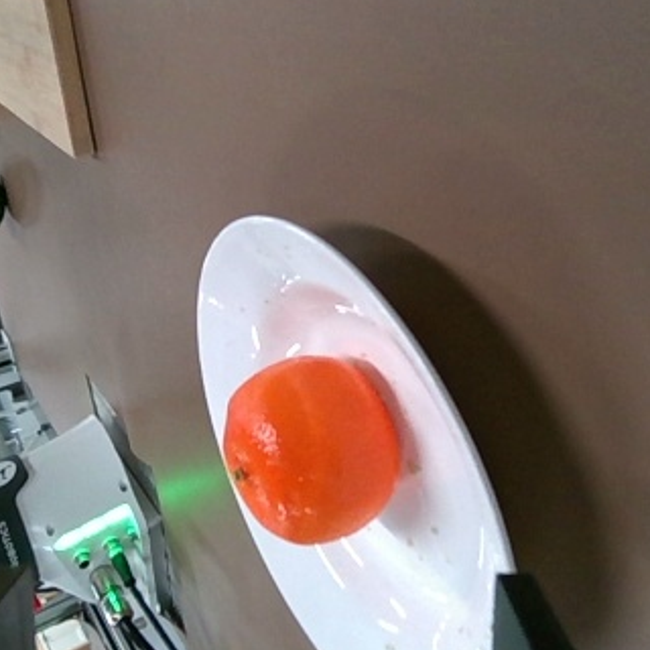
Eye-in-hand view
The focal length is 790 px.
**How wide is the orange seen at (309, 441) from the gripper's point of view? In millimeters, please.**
67

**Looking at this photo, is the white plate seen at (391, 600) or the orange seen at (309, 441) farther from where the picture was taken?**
white plate

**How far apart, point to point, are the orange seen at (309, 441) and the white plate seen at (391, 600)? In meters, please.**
0.100

